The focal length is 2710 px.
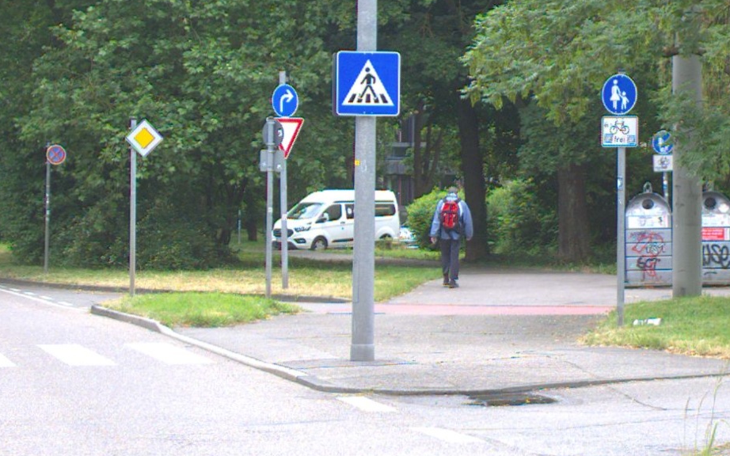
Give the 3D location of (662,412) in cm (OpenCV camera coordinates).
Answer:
(229, 141, 2084)

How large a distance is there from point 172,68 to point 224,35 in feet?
4.50

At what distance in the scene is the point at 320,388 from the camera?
23.5 m

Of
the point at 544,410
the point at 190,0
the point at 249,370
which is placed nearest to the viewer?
the point at 544,410

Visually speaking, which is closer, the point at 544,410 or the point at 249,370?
the point at 544,410

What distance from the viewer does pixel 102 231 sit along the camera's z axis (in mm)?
62783

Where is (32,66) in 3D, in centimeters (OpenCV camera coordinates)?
(-818, -395, 6704)

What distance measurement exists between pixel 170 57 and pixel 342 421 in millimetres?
42042

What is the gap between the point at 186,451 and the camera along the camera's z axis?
17.4 m

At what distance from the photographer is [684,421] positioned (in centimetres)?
1965

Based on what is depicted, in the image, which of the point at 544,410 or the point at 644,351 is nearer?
the point at 544,410

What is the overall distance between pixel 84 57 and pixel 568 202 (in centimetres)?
1511

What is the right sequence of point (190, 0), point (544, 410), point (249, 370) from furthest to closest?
1. point (190, 0)
2. point (249, 370)
3. point (544, 410)

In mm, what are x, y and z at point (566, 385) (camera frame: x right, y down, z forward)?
(1719, 1333, 23077)

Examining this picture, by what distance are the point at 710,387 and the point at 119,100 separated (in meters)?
38.4

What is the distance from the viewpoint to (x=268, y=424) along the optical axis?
20.1 metres

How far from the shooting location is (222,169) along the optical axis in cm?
6102

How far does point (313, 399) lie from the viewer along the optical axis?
22227 millimetres

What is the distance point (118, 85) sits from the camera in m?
60.4

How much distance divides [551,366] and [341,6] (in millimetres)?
35351

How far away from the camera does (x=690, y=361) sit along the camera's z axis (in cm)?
2535

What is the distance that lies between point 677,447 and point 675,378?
646 cm
